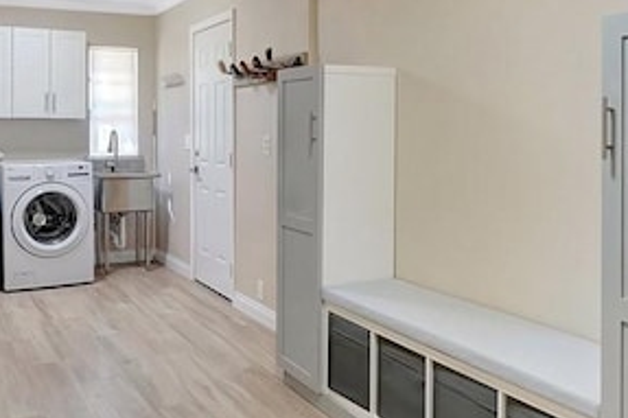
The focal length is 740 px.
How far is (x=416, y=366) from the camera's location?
2935 mm

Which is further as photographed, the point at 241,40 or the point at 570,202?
the point at 241,40

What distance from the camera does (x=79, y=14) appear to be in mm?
7148

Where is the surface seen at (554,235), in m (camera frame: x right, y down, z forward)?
(0.92, 0.10, 2.89)

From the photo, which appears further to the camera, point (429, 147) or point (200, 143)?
point (200, 143)

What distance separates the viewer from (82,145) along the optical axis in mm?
7286

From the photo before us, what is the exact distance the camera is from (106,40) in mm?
7258

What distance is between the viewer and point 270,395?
12.5 feet

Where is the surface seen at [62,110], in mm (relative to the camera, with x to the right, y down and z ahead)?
(-2354, -918, 6826)

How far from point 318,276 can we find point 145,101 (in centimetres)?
452

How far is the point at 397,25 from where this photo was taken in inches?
149

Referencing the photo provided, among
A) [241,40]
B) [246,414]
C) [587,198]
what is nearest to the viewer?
[587,198]

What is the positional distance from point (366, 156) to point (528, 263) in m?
1.06

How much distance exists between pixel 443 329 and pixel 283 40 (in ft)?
8.51

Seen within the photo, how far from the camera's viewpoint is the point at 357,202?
373 cm

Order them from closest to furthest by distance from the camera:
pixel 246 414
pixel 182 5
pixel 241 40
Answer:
1. pixel 246 414
2. pixel 241 40
3. pixel 182 5

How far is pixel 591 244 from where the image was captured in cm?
274

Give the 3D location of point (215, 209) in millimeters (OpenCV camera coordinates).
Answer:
(-815, 1, 6057)

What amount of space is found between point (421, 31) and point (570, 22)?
3.05 ft

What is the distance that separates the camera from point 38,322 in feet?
17.0

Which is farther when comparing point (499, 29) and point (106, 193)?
point (106, 193)

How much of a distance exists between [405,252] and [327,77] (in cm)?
96

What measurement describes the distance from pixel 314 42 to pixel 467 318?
2171 mm
